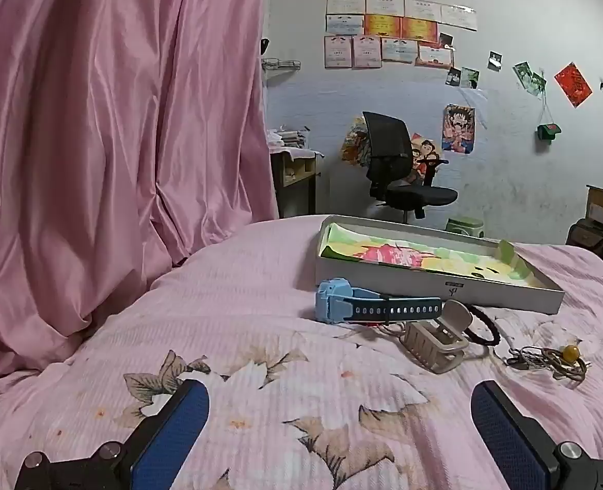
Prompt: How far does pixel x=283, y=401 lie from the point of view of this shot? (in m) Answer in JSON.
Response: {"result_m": 0.16}

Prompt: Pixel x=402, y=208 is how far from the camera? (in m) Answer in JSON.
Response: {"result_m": 1.86}

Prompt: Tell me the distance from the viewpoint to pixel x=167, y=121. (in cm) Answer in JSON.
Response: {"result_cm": 88}

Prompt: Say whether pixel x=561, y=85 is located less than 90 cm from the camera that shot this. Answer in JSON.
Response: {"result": false}

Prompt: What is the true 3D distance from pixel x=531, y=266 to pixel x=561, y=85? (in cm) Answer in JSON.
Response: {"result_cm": 251}

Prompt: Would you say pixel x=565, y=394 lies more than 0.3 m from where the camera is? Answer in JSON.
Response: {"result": false}

